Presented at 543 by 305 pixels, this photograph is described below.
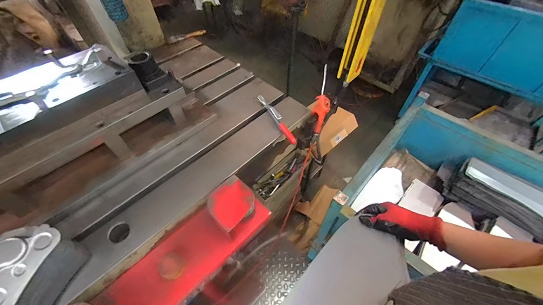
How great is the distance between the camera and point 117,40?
45.76 inches

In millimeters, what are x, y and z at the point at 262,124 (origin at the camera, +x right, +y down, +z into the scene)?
(-31, -95, 768)

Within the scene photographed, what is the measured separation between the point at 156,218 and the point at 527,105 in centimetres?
273.4

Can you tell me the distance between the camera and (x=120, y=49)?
46.90 inches

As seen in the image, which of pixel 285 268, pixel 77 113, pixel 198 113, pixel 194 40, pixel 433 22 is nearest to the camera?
pixel 77 113

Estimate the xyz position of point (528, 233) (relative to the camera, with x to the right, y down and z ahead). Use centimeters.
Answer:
(95.1, 29.8, 84.7)

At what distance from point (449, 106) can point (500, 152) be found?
1.527 m

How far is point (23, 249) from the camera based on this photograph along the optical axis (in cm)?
43.6

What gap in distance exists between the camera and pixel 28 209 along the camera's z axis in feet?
1.930

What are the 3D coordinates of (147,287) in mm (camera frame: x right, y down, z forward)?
(-307, 337, 569)

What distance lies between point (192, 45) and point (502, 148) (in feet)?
4.680

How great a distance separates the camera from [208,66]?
41.25 inches

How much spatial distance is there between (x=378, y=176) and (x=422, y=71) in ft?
4.977

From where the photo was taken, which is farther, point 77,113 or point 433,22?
point 433,22

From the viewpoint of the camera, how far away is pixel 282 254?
1344mm

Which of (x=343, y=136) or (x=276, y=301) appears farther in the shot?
(x=343, y=136)

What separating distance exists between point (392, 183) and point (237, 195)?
29.84 inches

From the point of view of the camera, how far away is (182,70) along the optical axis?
3.363 feet

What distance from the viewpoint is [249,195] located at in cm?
62.1

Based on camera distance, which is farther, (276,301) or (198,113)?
(276,301)

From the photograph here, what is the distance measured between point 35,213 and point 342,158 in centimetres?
177.1

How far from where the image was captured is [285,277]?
1258mm

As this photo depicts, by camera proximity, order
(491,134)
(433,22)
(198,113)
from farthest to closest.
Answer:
(433,22) > (491,134) > (198,113)
